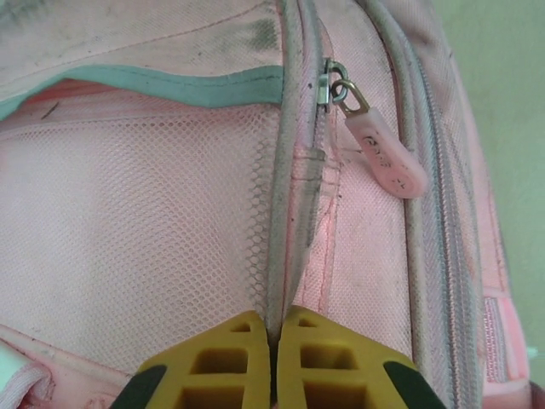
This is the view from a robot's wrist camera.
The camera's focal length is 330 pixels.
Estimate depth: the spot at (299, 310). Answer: 8.8 cm or so.
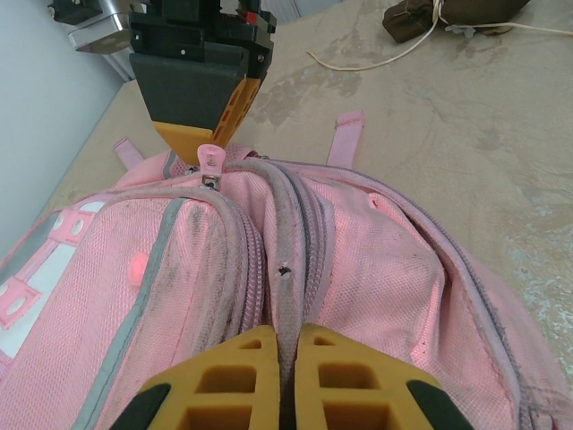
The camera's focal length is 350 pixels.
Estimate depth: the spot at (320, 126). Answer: 36.4 cm or so.
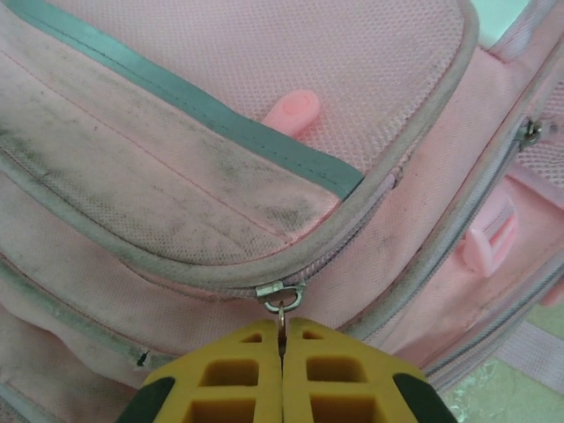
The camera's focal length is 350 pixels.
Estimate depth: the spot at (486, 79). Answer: 13.3 cm or so.
